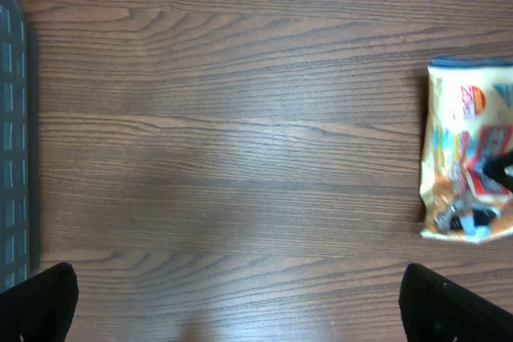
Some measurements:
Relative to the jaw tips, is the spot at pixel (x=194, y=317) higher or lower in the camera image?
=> Lower.
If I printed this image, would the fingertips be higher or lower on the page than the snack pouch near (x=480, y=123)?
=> Lower.
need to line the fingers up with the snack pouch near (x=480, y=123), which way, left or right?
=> Right.
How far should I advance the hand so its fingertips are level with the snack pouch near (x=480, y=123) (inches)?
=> 10.6 in.
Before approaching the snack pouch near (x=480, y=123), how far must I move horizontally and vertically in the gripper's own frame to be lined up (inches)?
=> 11.2 in right / 1.3 in down.
